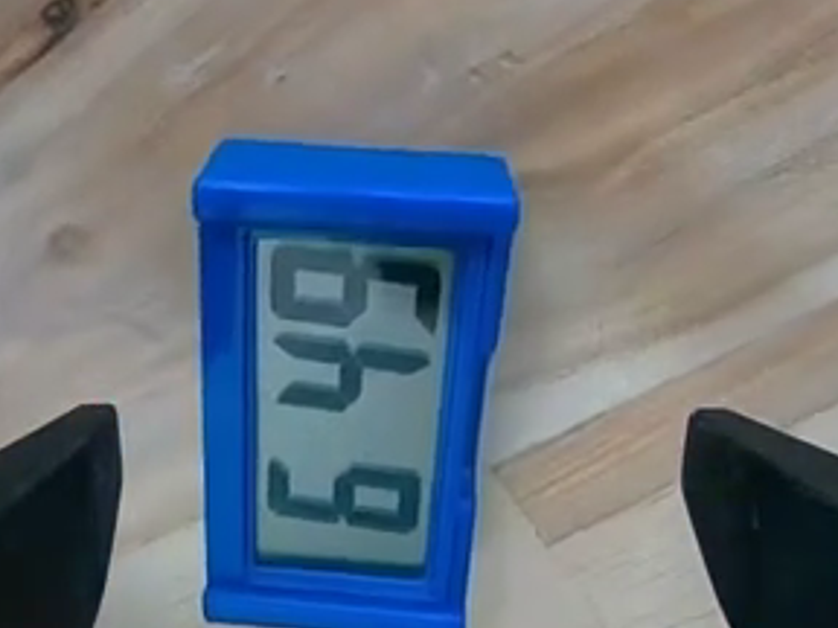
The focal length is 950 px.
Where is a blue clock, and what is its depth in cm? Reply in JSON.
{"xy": [356, 236], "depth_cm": 10.2}
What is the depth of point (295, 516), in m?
0.119
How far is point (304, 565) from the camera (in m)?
0.123
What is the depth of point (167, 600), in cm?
14.5
